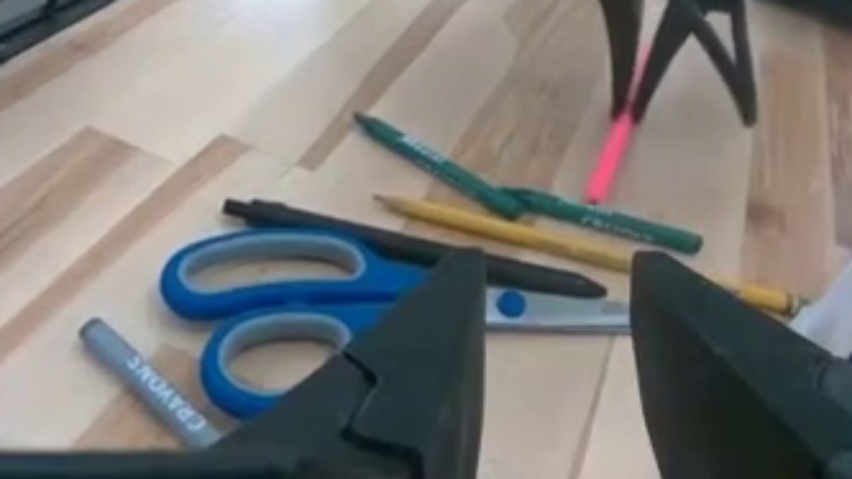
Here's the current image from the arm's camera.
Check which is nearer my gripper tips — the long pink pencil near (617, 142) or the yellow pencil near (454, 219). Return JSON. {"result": "yellow pencil"}
